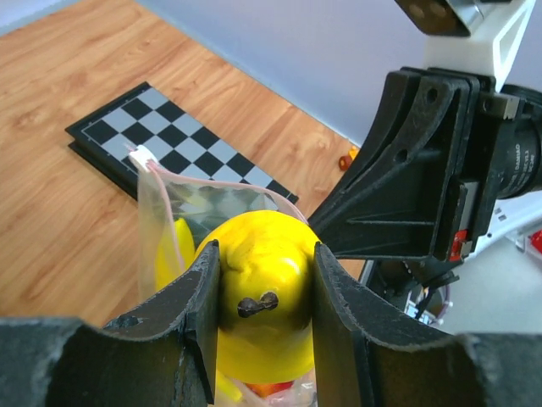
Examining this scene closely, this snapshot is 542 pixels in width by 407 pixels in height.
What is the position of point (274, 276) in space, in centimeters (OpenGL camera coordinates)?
(0.1, -2.4, -12.0)

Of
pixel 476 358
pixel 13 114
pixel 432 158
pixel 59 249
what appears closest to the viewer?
pixel 476 358

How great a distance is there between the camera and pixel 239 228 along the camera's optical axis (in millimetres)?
140

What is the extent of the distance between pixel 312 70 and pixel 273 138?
19.0cm

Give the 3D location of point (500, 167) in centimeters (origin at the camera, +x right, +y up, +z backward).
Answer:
(11.8, 1.8, -18.6)

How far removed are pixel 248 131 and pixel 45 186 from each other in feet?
1.11

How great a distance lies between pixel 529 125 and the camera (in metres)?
0.20

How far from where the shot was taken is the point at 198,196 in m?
0.22

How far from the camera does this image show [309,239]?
0.14 m

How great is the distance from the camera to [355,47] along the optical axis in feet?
2.25

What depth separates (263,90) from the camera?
29.18 inches

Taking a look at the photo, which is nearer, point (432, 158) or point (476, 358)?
point (476, 358)

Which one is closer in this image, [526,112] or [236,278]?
[236,278]

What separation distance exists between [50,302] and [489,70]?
0.48m

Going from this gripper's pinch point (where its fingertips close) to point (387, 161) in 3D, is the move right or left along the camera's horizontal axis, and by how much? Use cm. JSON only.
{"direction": "right", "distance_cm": 6.3}

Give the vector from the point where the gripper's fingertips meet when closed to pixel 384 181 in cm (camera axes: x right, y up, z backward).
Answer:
(6.1, 3.0, -4.6)

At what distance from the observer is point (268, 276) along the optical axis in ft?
0.39

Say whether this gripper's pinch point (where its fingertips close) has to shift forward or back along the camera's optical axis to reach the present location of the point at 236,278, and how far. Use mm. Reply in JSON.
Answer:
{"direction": "back", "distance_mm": 28}

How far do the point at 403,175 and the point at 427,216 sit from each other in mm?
31

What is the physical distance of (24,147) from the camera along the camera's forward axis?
514mm

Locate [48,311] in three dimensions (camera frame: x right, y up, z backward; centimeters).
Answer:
(-25.8, -12.6, -42.2)

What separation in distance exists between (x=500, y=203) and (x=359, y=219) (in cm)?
35.1

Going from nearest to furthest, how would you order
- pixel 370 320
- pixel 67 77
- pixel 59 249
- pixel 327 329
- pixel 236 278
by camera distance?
pixel 370 320, pixel 327 329, pixel 236 278, pixel 59 249, pixel 67 77

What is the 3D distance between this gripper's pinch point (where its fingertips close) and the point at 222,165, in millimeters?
428

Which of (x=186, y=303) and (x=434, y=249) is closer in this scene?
(x=186, y=303)

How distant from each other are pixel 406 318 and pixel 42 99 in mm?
643

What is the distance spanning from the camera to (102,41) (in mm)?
666
